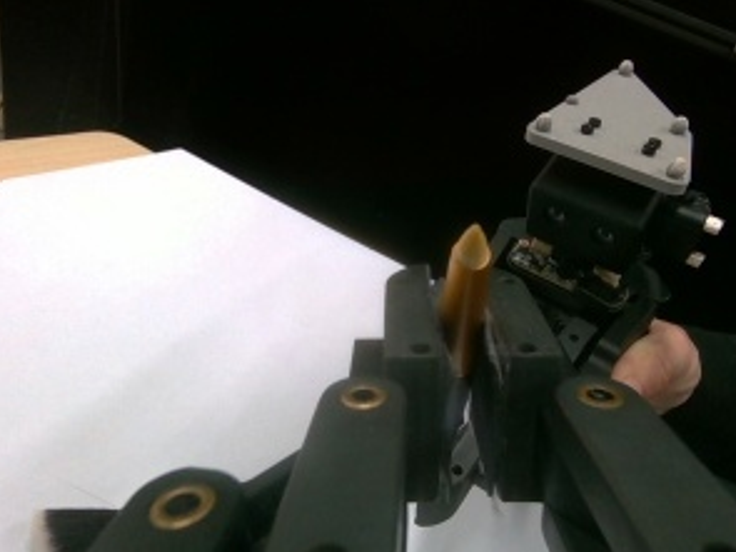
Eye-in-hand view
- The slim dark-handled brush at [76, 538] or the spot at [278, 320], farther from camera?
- the spot at [278, 320]
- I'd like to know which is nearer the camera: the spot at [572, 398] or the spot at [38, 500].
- the spot at [572, 398]
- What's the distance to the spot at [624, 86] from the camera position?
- 19.6 cm
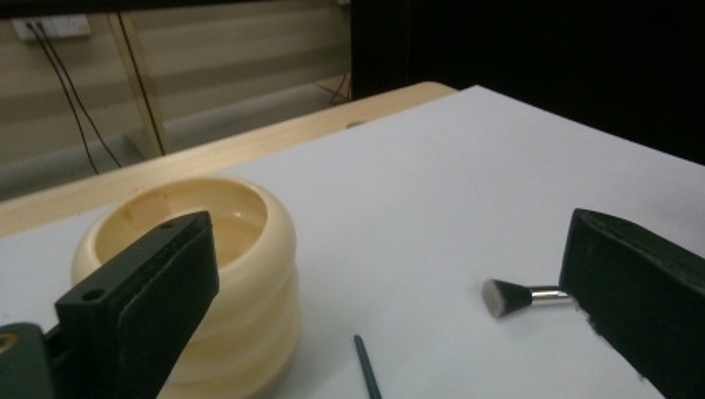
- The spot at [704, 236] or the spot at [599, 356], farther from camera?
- the spot at [704, 236]
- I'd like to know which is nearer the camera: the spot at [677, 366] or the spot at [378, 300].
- the spot at [677, 366]
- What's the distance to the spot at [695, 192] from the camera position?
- 39.3 cm
